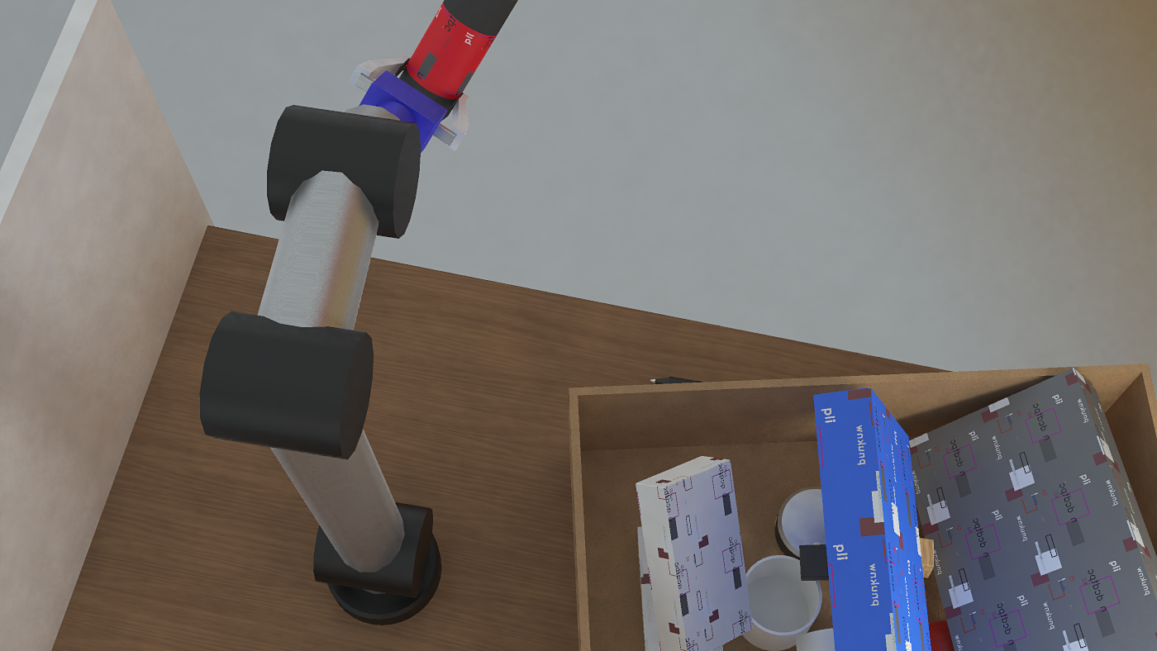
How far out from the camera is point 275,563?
1608 mm

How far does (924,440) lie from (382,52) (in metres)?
1.531

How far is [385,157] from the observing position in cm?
114.6

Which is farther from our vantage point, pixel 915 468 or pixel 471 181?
pixel 471 181

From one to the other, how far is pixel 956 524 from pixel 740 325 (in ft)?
3.418

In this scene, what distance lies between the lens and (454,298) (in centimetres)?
174.4

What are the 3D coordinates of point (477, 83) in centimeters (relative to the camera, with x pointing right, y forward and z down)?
(-18.7, 273.1, -44.8)

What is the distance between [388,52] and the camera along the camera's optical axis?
2.760m

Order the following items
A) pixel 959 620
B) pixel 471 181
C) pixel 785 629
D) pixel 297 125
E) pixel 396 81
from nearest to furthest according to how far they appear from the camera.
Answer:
pixel 297 125 < pixel 396 81 < pixel 959 620 < pixel 785 629 < pixel 471 181

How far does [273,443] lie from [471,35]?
50.4cm

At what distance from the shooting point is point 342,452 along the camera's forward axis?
105.7cm

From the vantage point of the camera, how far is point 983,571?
4.822 ft

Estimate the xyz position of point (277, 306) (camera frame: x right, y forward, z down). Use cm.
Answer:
(-22.1, 108.1, -1.4)

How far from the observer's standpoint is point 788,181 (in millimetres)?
2646

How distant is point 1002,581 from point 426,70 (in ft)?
2.464

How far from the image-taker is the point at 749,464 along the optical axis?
1655 millimetres

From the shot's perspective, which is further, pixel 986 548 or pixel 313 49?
pixel 313 49
